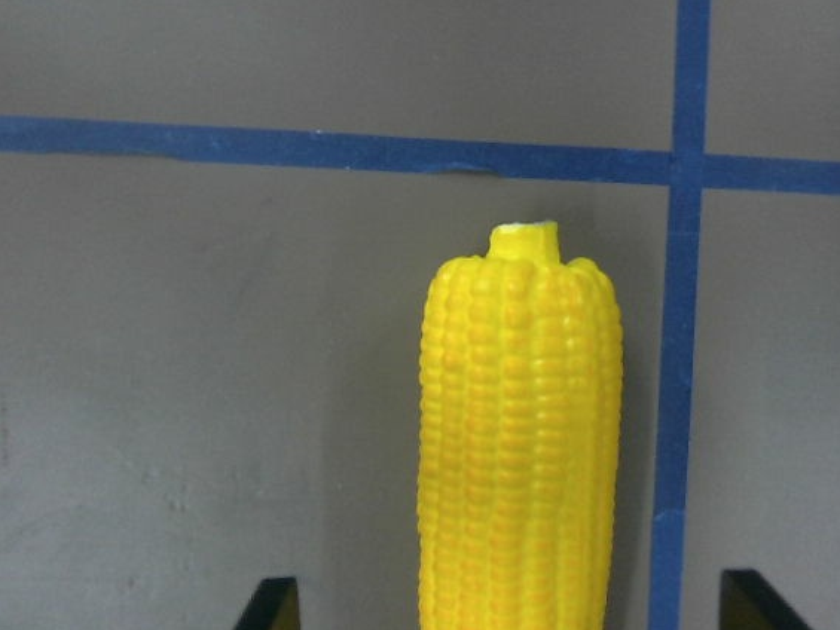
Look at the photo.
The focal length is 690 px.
The straight-line distance between the gripper tips and the corn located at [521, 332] is 6.0 cm.
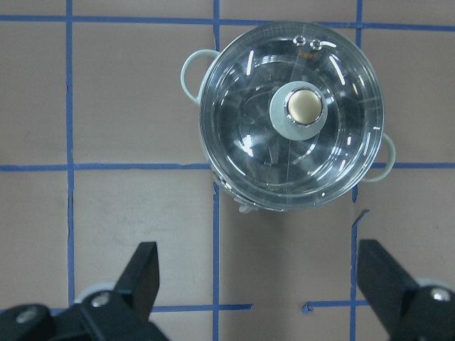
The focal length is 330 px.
The straight-line distance between the gripper tips and the lid is 24.2 cm.
